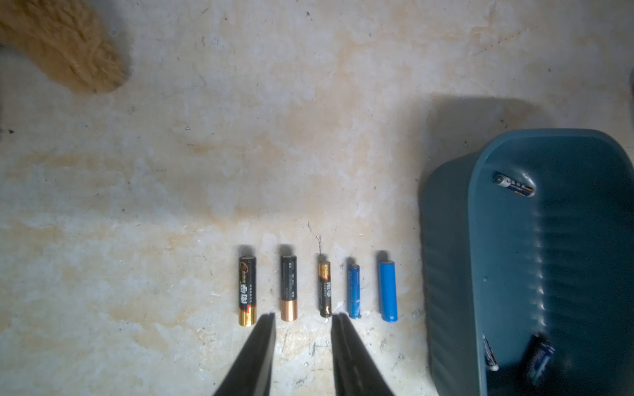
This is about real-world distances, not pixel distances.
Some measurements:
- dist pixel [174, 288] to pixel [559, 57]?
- 45.9 cm
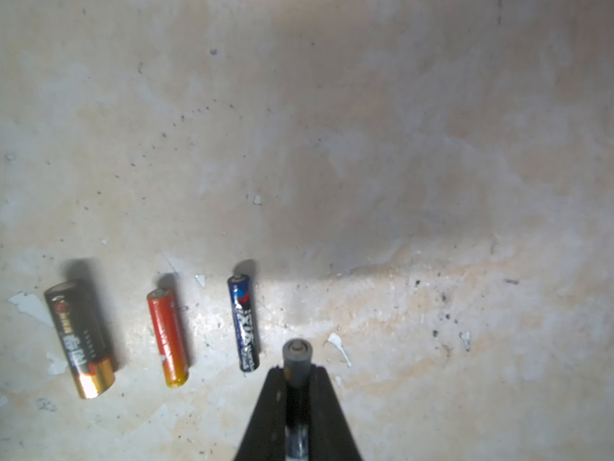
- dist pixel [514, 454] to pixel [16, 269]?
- 27.1 cm
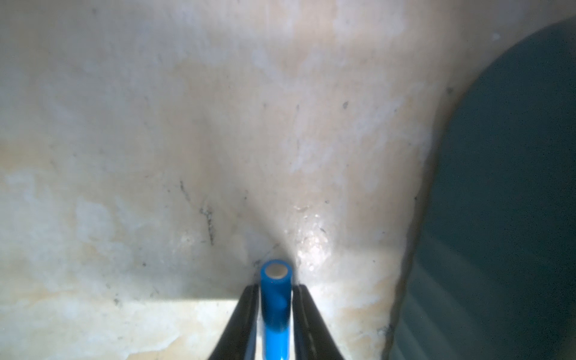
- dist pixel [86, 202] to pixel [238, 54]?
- 7.8 cm
